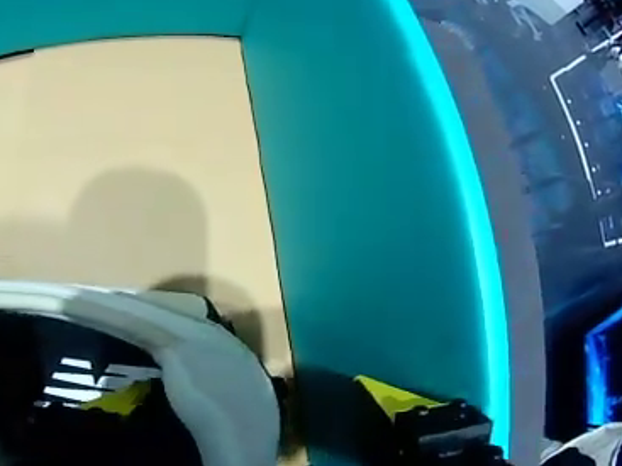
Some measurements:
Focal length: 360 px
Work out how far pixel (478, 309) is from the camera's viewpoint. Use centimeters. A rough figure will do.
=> 8 cm.
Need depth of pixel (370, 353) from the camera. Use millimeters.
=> I'd say 121 mm.
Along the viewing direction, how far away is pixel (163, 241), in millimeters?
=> That's 177 mm.
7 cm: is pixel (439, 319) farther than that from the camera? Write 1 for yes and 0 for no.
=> 1
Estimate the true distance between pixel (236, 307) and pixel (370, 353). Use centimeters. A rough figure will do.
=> Roughly 9 cm in a straight line.
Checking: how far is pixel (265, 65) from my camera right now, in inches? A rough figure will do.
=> Pixel (265, 65) sits about 7 in away.
